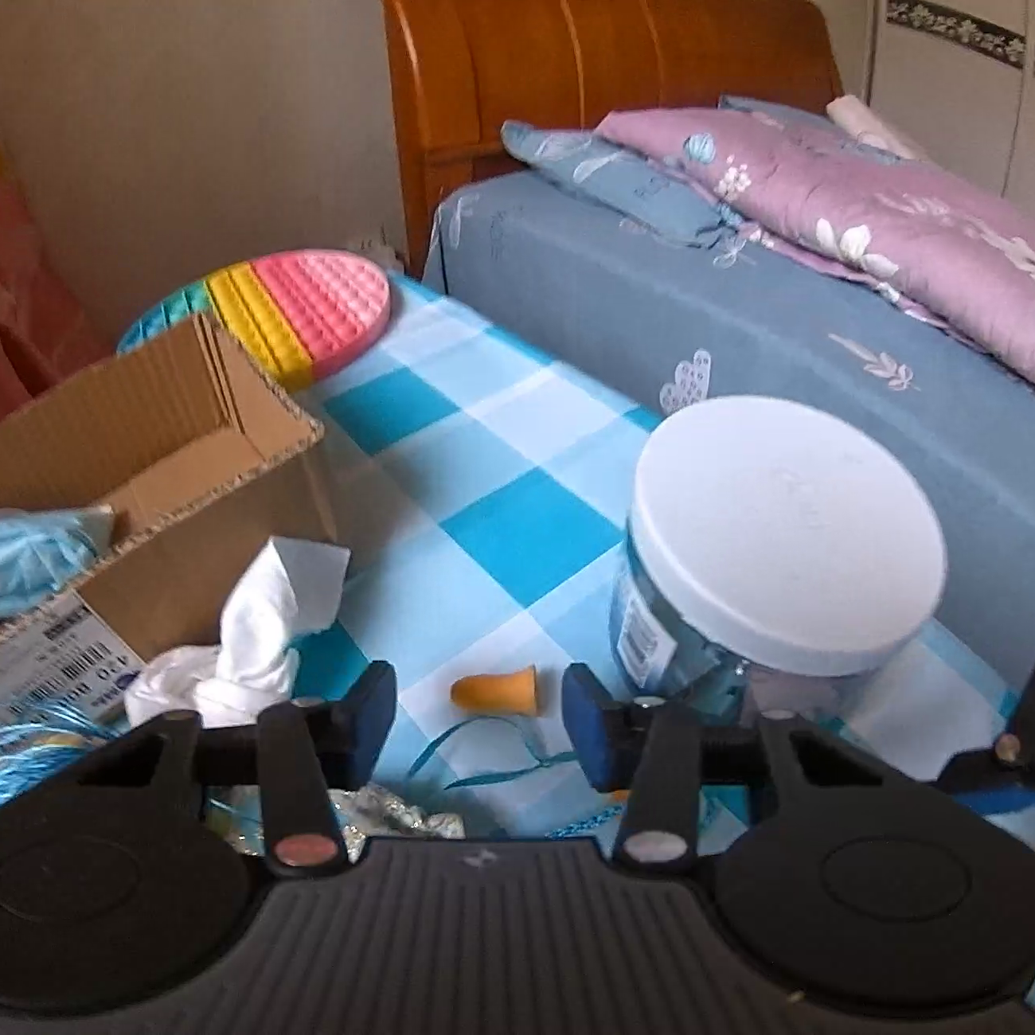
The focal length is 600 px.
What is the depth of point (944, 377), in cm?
49.8
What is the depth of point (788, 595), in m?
0.128
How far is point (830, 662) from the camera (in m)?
0.121
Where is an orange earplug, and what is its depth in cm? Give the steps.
Pixel: (497, 689)
Endpoints: (450, 700), (540, 690)
Size in the image = √((540 - 450)² + (700 - 690)²) = 91 px
True size ≈ 2.9 cm
Depth = focal length × true size / size in the image = 600 × 2.9 / 91 = 19.1 cm
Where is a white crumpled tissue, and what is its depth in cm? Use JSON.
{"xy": [249, 646], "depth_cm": 16.7}
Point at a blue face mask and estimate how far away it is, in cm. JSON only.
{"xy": [2, 558], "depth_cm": 18.7}
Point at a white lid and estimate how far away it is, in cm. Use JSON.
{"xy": [786, 542], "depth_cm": 13.8}
